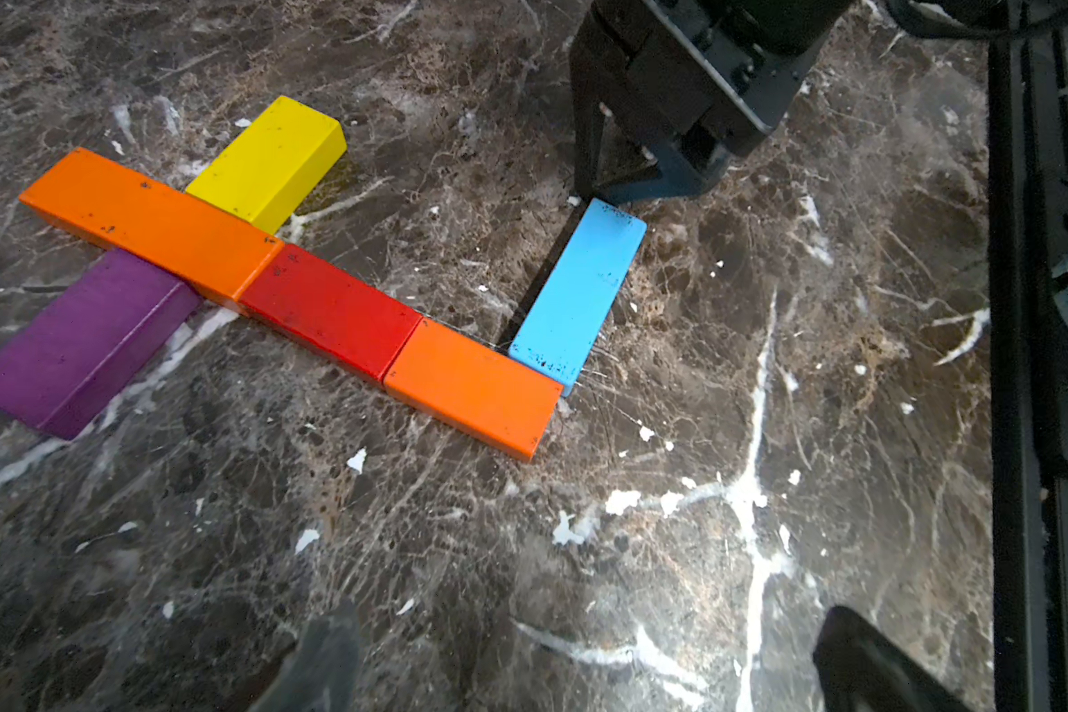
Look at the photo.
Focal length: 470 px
Q: Tell me the distance from the viewpoint to the yellow block near column 284, row 153. Report lengths in inches. No need to be exact. Write numbers in words.
A: Eight inches.
Q: The orange block near column 464, row 384 — depth in inches? No need to be exact. Write numbers in words.
A: Seven inches.
Q: The orange block near column 464, row 384: how long in inches? No need to be exact. Write numbers in words.
A: Two inches.
Q: Would the orange block near column 464, row 384 go between two walls 3 inches apart? (yes/no)
A: Yes.
Q: real length of the yellow block near column 284, row 153 in inches? No need to be exact. Write numbers in words.
A: Two inches.
